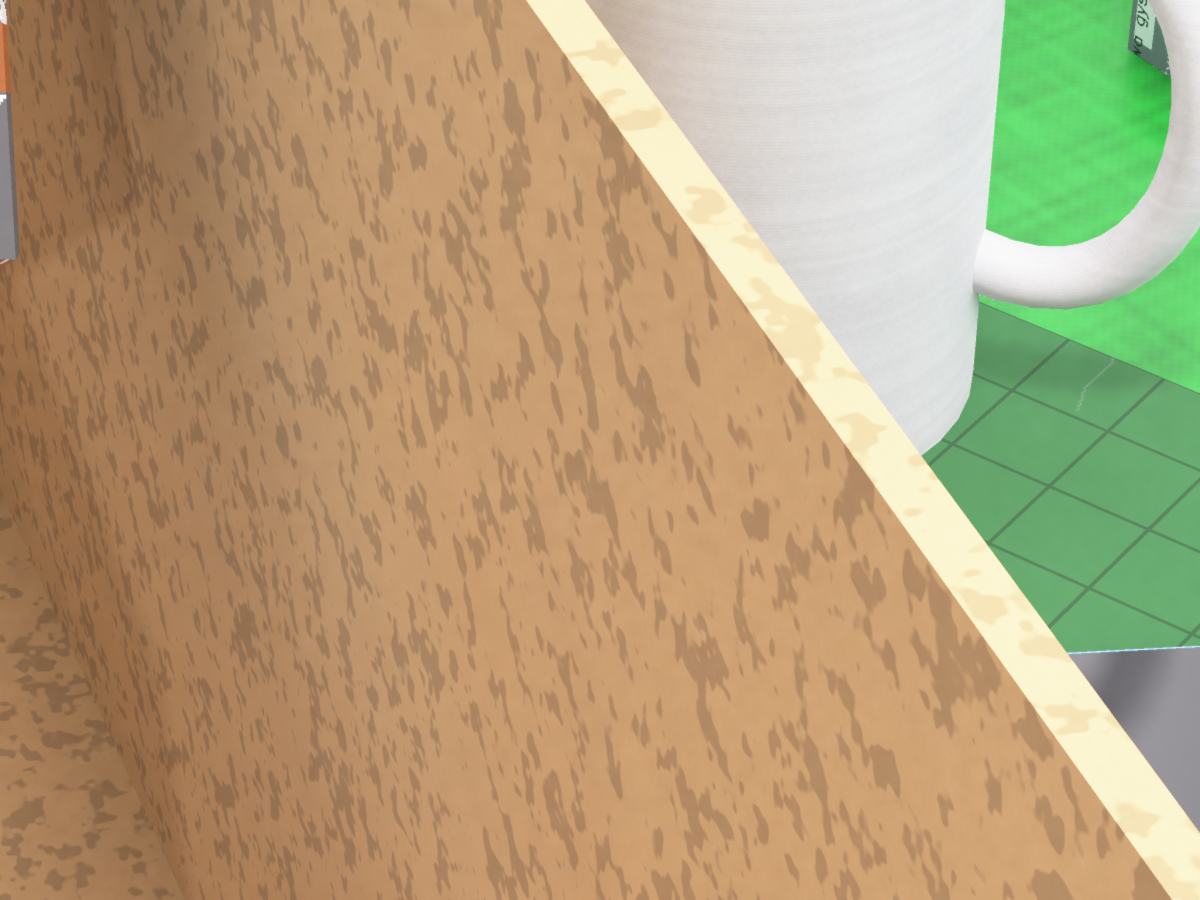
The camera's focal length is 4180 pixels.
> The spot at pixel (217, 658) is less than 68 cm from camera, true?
Yes
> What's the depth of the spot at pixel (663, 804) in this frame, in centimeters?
Around 35.7 cm
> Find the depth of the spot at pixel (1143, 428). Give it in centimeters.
Around 66.6 cm
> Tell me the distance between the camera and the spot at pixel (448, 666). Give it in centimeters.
Around 41.4 cm
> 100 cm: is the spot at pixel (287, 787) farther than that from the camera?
No
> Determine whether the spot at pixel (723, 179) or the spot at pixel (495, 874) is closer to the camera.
The spot at pixel (495, 874)
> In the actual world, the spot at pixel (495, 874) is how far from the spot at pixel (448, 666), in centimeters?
Around 2.1 cm
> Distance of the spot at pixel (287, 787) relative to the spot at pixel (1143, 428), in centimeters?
Around 21.5 cm
